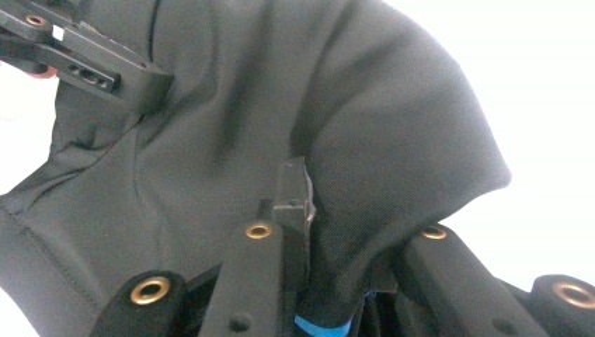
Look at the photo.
<question>Would you say the garment at 281,106 lies more than 7 cm from where the camera is? Write 1 for yes and 0 for no.</question>
<answer>1</answer>
<question>If I'm looking through this camera, how far away is point 129,125 in centimeters?</question>
<answer>Around 14.4 cm</answer>
<question>Along the viewing direction, how far away is point 23,287 in centimeters?</question>
<answer>Around 12.9 cm</answer>
<question>I need to know which is nearer the camera, point 65,170 or point 171,235.</question>
<answer>Point 171,235</answer>
<question>Which has the larger distance to the camera, point 101,209 or point 250,18?</question>
<answer>Point 101,209</answer>
<question>Distance of point 285,101 from the lens in centimeters?</question>
<answer>Around 11.2 cm</answer>
<question>How far would I have to move to get from point 101,209 to the garment at 281,106 in a straight line in centimeters?</question>
<answer>Around 9.5 cm</answer>
<question>From point 250,18, how far is point 23,287 in centimeters?</question>
<answer>Around 14.6 cm</answer>
